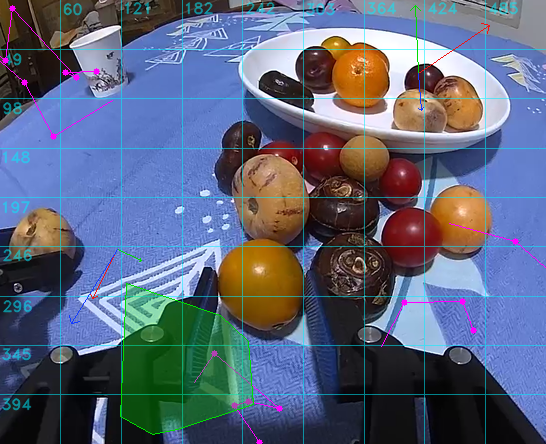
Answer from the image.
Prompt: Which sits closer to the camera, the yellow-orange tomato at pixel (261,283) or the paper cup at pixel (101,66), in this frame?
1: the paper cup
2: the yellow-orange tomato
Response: 2: the yellow-orange tomato

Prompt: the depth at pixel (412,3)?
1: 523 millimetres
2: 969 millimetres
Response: 2: 969 millimetres

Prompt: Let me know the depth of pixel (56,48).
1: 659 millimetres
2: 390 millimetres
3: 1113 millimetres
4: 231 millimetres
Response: 3: 1113 millimetres

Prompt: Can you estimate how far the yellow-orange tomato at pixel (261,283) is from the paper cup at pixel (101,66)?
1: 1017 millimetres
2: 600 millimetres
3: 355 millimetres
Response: 3: 355 millimetres

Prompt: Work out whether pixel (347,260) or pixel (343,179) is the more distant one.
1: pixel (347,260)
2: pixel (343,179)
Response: 2: pixel (343,179)

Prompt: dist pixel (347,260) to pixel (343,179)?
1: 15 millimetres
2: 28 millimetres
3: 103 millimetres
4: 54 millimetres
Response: 4: 54 millimetres

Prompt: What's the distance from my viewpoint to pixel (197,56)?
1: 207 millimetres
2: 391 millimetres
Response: 2: 391 millimetres

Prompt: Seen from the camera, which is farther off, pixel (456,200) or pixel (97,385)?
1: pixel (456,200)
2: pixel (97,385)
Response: 1: pixel (456,200)

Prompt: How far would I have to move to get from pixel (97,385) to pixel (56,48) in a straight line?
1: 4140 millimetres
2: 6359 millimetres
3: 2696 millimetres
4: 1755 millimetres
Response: 4: 1755 millimetres

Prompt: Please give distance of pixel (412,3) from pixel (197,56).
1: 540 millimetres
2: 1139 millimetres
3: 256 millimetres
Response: 2: 1139 millimetres

